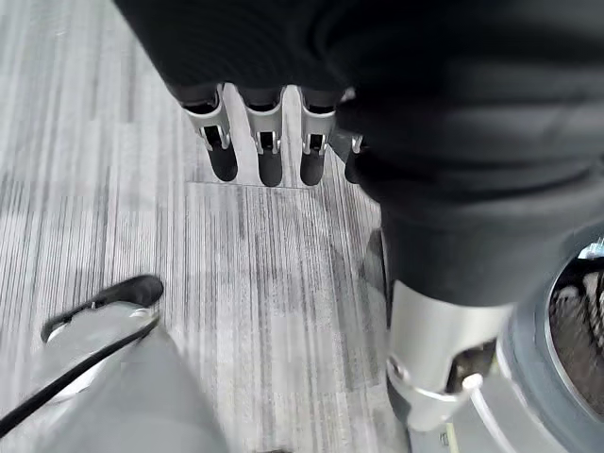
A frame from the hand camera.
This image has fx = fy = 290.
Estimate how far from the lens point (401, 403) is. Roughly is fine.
Approximately 0.11 meters.
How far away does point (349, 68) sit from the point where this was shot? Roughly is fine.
Approximately 0.06 meters.
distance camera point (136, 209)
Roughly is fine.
Approximately 0.58 meters.
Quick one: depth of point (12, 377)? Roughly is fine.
Approximately 0.46 meters.
